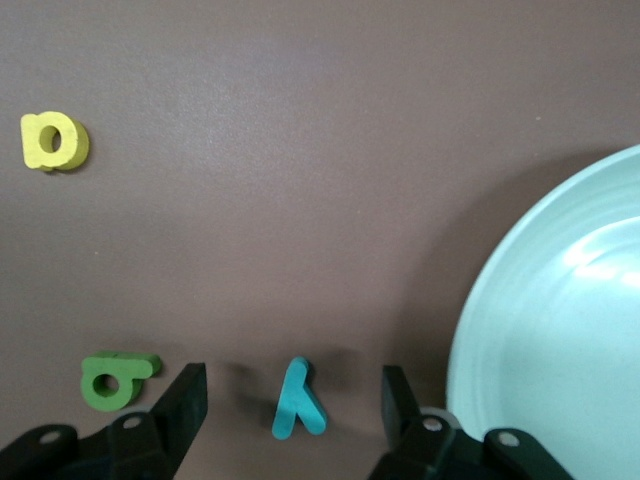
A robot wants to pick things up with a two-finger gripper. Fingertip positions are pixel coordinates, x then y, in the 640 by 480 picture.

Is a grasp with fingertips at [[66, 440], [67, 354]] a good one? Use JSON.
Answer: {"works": false, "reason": "misses"}

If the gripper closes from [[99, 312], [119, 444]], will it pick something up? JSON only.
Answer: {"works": true}

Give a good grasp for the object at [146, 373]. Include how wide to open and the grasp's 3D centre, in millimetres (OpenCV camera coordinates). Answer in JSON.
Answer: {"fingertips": [[122, 430], [124, 328]], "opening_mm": 47, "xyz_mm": [-90, 63, 174]}

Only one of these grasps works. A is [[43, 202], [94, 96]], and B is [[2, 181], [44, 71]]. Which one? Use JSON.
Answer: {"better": "A", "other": "slips"}

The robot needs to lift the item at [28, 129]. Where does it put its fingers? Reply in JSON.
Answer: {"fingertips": [[10, 144], [110, 140]]}

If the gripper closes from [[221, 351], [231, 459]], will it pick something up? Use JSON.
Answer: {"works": false, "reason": "misses"}

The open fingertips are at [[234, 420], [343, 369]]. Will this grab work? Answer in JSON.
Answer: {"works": false, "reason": "slips"}

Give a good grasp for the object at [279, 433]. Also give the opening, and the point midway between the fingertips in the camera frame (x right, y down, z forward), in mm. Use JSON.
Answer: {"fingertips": [[231, 361], [372, 447]], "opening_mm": 73, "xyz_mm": [-9, 72, 171]}

